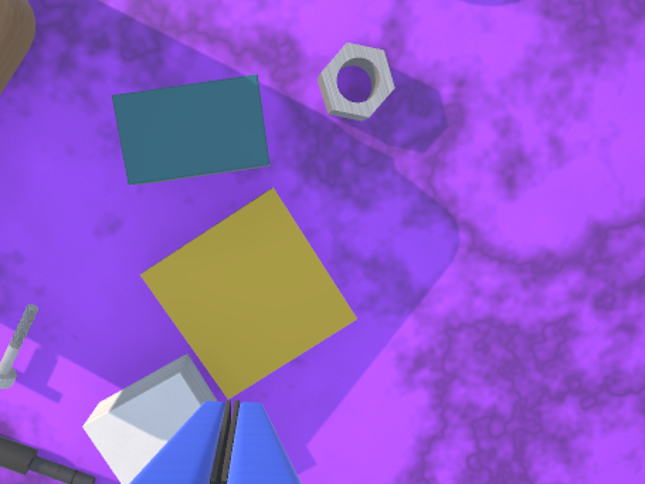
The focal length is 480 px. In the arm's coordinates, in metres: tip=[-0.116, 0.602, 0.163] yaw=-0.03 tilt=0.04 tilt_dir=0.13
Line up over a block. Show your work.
Block: at (146, 416)
Going straight down, the gripper lands at: (242, 332)
Gap right in the picture ≈ -0.039 m
Gap up in the picture ≈ -0.032 m
Picture right, in the arm's axes = (cos(yaw), sin(yaw)) = (cos(-0.03), sin(-0.03)) = (1.000, -0.030)
Picture up, in the arm's axes = (-sin(yaw), cos(yaw)) = (0.030, 1.000)
Move = gap right * picture right + gap up * picture up = -0.039 * (1.000, -0.030) + (-0.032) * (0.030, 1.000) = (-0.040, -0.031) m
Target = tip + move = (-0.116, 0.602) + (-0.040, -0.031) = (-0.156, 0.571) m
Length of the move = sqrt((-0.040)^2 + (-0.031)^2) = 0.051 m
Already lined up (within 0.02 m)? 0.051 >= 0.02, so no
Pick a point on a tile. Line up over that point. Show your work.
Tile: at (250, 294)
Going straight down, the gripper lands at: (242, 332)
Gap right in the picture ≈ 0.003 m
Gap up in the picture ≈ 0.017 m
Picture right, in the arm's axes = (cos(yaw), sin(yaw)) = (cos(-0.03), sin(-0.03)) = (1.000, -0.030)
Picture up, in the arm's axes = (-sin(yaw), cos(yaw)) = (0.030, 1.000)
Move = gap right * picture right + gap up * picture up = 0.003 * (1.000, -0.030) + 0.017 * (0.030, 1.000) = (0.004, 0.017) m
Target = tip + move = (-0.116, 0.602) + (0.004, 0.017) = (-0.112, 0.619) m
Length of the move = sqrt(0.004^2 + 0.017^2) = 0.017 m
Already lined up (within 0.02 m)? 0.017 < 0.02, so yes
